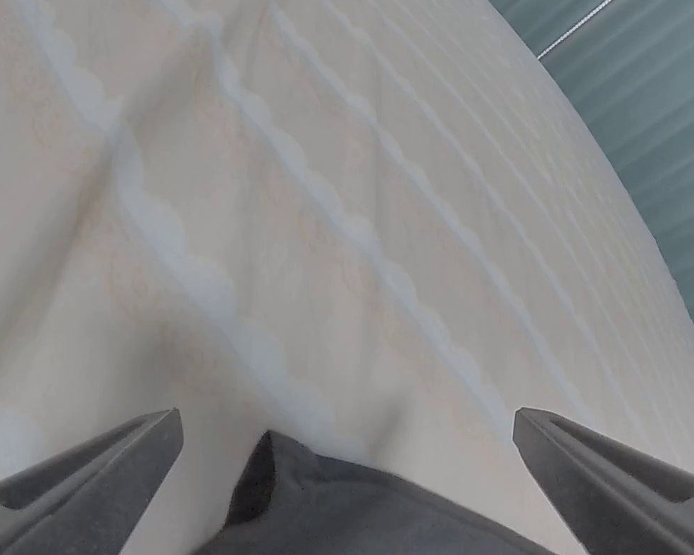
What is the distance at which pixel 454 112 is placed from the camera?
0.970 ft

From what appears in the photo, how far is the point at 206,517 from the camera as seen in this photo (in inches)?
3.75

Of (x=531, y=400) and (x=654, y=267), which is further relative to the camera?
(x=654, y=267)

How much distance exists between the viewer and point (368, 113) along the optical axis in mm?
215

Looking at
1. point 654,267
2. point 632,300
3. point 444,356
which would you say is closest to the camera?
point 444,356

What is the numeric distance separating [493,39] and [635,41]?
75.3 cm

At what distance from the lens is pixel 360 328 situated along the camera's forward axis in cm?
15.3

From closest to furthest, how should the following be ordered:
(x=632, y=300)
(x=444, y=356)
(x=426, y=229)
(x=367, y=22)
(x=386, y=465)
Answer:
(x=386, y=465) < (x=444, y=356) < (x=426, y=229) < (x=367, y=22) < (x=632, y=300)

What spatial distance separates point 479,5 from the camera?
26.04 inches

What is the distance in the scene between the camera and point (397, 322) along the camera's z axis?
0.166 meters

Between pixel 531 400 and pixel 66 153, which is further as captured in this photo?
pixel 531 400

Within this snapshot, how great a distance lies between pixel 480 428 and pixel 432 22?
17.83 inches

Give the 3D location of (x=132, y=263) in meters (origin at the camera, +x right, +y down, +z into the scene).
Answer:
(-0.069, -0.003, 0.108)

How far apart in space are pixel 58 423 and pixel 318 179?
14.1cm

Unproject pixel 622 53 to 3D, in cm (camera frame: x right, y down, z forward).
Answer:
(89.1, -69.2, 86.1)

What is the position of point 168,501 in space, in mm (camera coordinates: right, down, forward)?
(-51, 66, 91)

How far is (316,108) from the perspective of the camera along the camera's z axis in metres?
0.188

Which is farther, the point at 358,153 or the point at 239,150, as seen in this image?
the point at 358,153

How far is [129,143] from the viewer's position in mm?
118

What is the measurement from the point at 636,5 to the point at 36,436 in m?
1.469

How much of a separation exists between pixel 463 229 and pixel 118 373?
203 millimetres

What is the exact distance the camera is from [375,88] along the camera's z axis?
0.234 meters

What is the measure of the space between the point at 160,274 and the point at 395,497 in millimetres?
115
